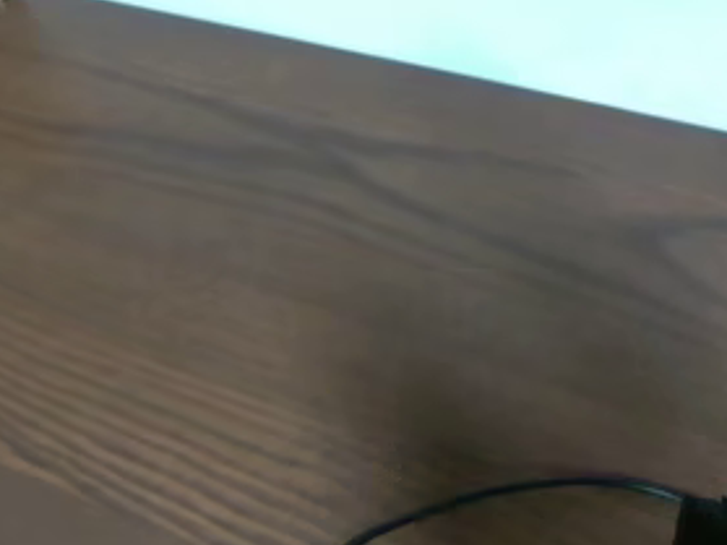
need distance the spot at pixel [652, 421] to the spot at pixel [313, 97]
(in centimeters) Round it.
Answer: 30 cm
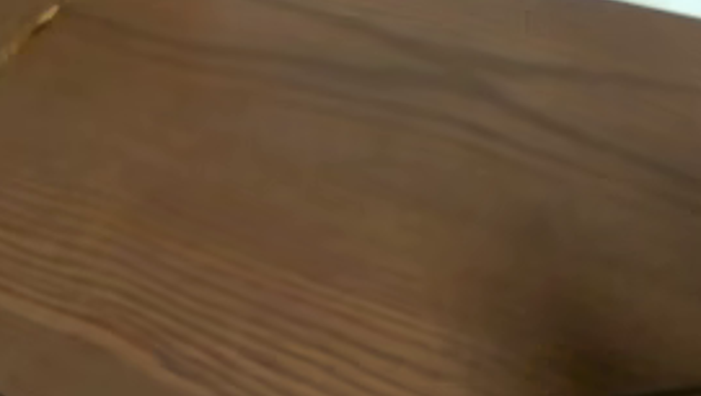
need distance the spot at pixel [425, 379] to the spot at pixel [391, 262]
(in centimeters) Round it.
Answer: 7 cm
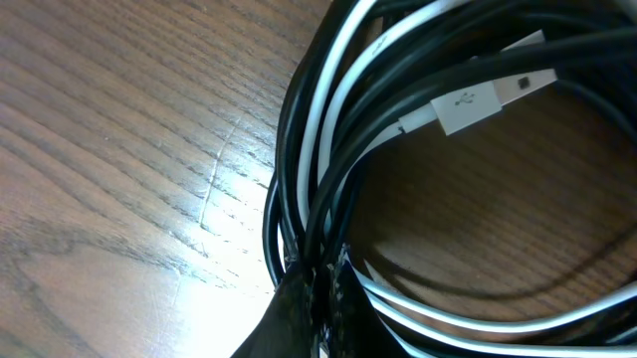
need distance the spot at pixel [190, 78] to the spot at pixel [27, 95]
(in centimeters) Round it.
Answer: 6 cm
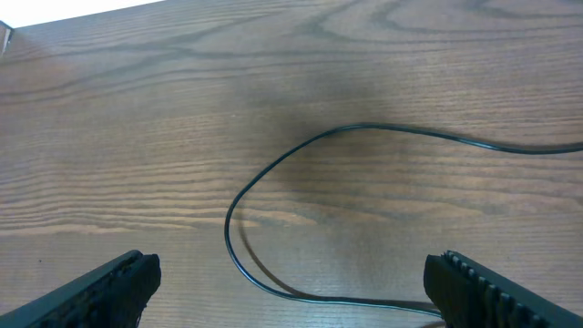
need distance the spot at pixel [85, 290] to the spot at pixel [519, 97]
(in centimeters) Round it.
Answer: 39 cm
